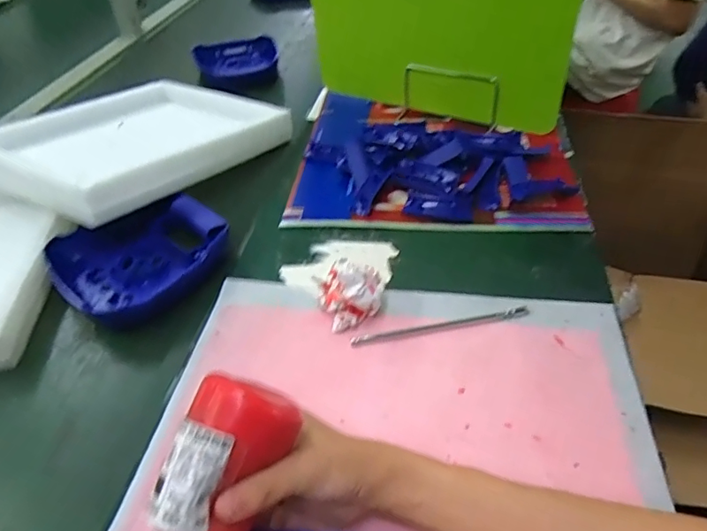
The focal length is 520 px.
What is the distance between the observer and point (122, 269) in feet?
1.949

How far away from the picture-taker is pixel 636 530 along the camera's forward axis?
0.306 metres

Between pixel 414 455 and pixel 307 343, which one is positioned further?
pixel 307 343

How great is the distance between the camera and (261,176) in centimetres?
76.9

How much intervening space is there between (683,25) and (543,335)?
1.144 meters

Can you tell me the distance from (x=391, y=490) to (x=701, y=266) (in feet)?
3.898

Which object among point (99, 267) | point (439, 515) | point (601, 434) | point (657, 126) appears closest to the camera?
point (439, 515)

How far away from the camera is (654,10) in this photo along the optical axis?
1213 mm

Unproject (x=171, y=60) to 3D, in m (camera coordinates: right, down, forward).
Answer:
(-0.462, -0.518, 1.306)

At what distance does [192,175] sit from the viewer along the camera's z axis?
0.660 metres

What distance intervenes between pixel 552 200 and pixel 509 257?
11.5 cm

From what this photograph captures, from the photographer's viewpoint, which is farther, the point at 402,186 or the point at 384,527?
the point at 402,186

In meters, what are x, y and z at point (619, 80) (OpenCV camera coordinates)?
(0.713, -0.495, 1.385)

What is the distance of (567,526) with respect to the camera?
0.317 metres

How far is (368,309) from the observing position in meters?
0.501

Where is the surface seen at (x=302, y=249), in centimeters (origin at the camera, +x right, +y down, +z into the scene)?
(-6.0, -1.9, 61.0)

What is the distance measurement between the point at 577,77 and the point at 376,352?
4.092 feet

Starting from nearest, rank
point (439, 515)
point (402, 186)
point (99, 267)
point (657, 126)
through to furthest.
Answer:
point (439, 515)
point (99, 267)
point (402, 186)
point (657, 126)

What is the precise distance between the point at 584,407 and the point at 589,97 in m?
1.260

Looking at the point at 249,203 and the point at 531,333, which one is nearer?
the point at 531,333

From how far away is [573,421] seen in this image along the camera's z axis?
1.392ft

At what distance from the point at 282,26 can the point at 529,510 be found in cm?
131.1

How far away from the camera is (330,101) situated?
2.893ft
